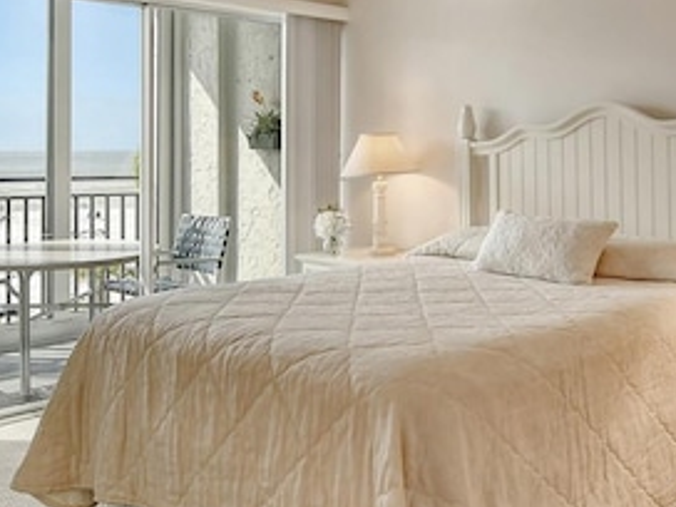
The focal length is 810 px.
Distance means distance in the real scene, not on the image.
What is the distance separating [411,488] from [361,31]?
3670mm

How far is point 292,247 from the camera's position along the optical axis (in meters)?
4.99

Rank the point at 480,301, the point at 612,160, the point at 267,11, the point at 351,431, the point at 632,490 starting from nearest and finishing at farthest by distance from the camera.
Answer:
the point at 351,431, the point at 632,490, the point at 480,301, the point at 612,160, the point at 267,11

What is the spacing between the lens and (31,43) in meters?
4.66

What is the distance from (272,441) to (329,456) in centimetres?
21

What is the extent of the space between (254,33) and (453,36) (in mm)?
1298

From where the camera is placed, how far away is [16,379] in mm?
4824

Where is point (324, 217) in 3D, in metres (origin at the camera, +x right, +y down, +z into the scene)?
(-0.07, -0.21, 4.67)

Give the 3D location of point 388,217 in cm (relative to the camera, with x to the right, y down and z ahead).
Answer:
(31, -23, 491)

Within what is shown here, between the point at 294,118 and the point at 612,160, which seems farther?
the point at 294,118

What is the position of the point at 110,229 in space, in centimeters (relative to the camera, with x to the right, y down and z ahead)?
(-145, -17, 531)

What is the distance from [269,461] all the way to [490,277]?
147 cm

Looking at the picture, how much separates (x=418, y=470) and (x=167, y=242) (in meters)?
3.35

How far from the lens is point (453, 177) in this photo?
14.7 feet

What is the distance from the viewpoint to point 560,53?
12.8 feet

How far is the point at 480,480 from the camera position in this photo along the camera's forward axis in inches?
74.3

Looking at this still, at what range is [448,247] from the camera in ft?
12.7

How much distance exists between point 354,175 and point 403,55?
82 centimetres

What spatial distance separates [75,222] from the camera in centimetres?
514

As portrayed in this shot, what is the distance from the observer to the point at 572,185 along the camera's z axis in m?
3.80

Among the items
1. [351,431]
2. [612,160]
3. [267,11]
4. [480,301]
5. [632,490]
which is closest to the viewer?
[351,431]

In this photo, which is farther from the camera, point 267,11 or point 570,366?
point 267,11
